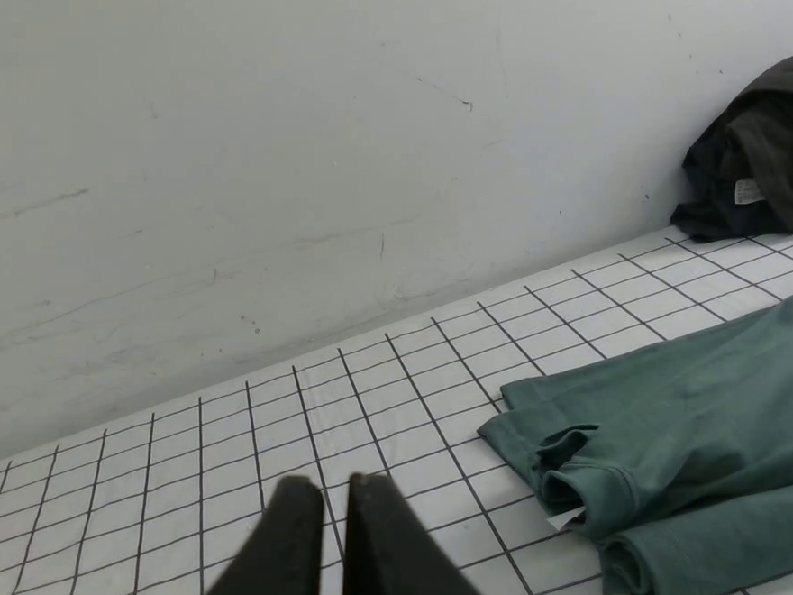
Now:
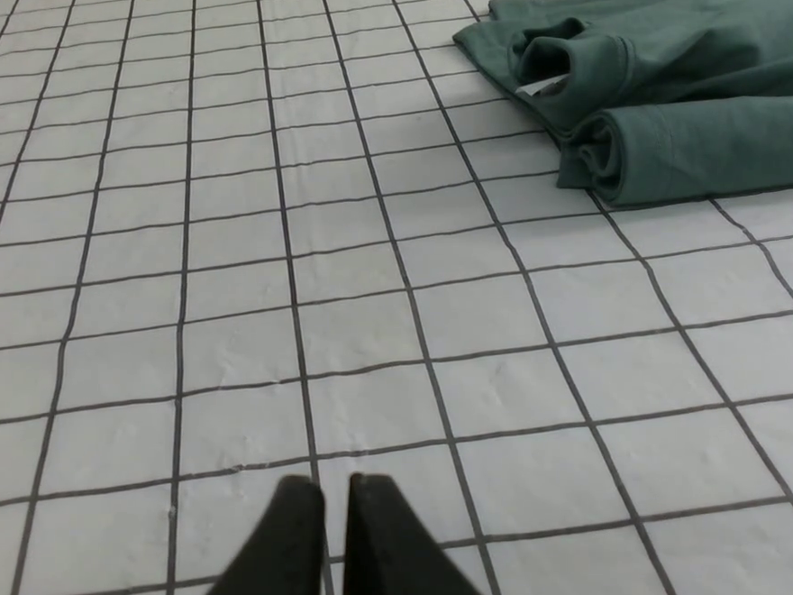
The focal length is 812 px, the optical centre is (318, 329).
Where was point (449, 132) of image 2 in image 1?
[496, 540]
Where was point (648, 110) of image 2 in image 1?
[661, 530]
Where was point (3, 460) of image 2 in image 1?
out of view
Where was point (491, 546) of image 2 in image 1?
out of view
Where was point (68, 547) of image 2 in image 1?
out of view
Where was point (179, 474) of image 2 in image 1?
out of view
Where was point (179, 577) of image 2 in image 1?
out of view
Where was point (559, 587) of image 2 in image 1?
out of view
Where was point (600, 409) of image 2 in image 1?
out of view
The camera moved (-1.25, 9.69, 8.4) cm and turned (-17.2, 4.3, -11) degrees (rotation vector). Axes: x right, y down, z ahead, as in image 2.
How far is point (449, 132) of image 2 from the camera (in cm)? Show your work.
Match in image 1: (496, 540)
Lens distortion: small
With the camera's turn undone = (496, 540) rotated by (17.2, -4.3, 11) degrees = (409, 315)
Shift in y = 315 - 132 = 183 px
Pixels from centre = 315 - 329 = -14 px
Depth = (focal length · move down - pixels from centre · move ahead) / shift = (812 · 9.69 - (-14) · 8.4) / 183 = (7868.28 - (-117.6)) / 183 = 7985.88 / 183 = 43.6 cm
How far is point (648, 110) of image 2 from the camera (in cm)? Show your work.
Match in image 1: (661, 530)
Lens distortion: small
With the camera's turn undone = (661, 530) rotated by (17.2, -4.3, 11) degrees = (561, 333)
Shift in y = 333 - 110 = 223 px
Pixels from centre = 333 - 329 = 4 px
Depth = (focal length · move down - pixels from centre · move ahead) / shift = (812 · 9.69 - 4 · 8.4) / 223 = (7868.28 - 33.6) / 223 = 7834.68 / 223 = 35.1 cm
